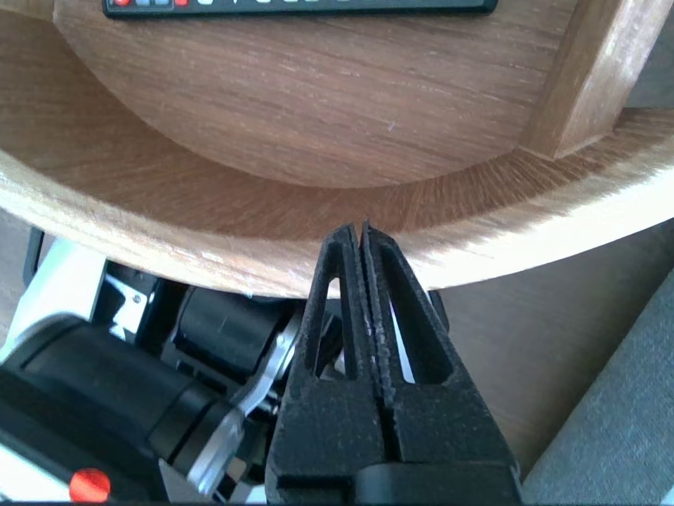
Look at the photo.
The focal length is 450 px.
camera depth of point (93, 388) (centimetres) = 31.0
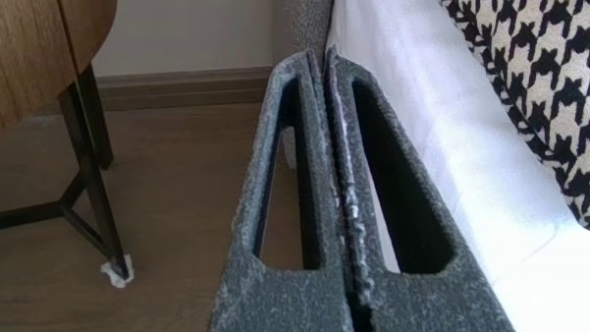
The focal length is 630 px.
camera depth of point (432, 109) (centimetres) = 41.3
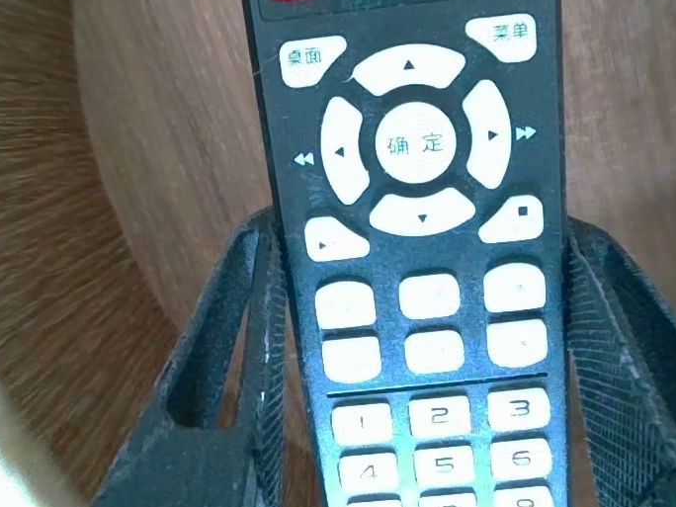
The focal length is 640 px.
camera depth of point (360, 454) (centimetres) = 12.2
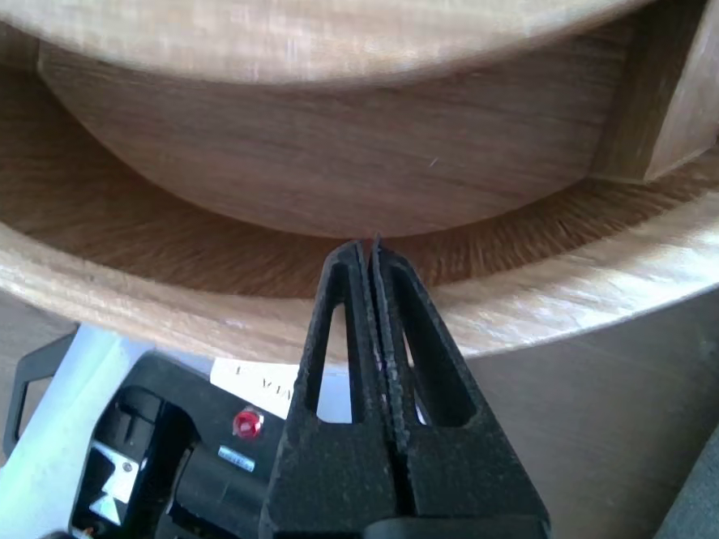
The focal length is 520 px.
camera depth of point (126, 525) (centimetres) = 64.2
